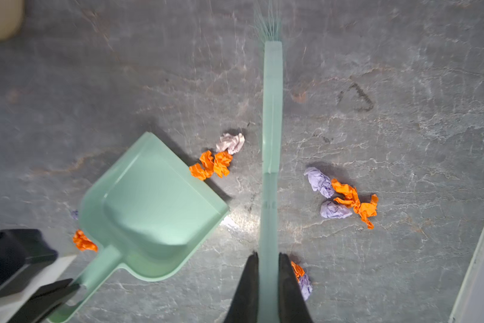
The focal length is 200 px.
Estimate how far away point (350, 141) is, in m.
0.278
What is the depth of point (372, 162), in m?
0.284
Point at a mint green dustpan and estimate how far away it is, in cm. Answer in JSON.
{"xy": [150, 211], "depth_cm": 28.2}
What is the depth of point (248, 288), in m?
0.072
